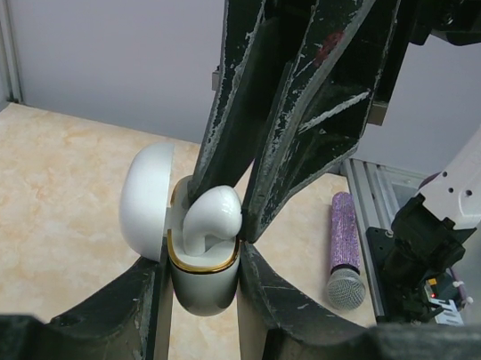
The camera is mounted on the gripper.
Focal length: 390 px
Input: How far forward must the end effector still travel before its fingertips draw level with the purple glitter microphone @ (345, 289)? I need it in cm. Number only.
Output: 16.2
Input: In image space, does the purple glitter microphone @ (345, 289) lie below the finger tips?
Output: yes
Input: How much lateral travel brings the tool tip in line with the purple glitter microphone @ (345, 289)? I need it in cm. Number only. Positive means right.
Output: +19.1
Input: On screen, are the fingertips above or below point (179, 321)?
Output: above
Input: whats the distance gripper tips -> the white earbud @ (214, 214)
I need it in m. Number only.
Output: 0.046
